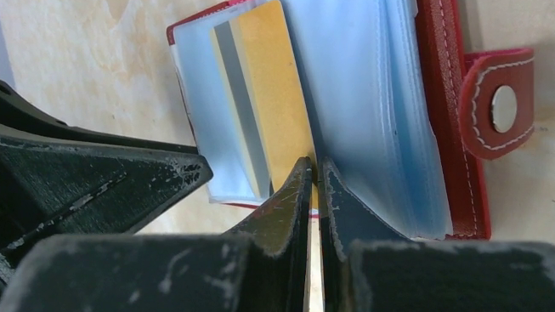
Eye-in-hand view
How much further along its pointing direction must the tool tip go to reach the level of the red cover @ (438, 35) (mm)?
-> 7 mm.
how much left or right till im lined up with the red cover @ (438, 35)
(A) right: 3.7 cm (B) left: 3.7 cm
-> (A) right: 3.7 cm
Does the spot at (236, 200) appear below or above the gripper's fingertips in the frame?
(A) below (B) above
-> (A) below
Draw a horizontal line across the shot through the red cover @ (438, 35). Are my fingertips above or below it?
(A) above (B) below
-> (B) below
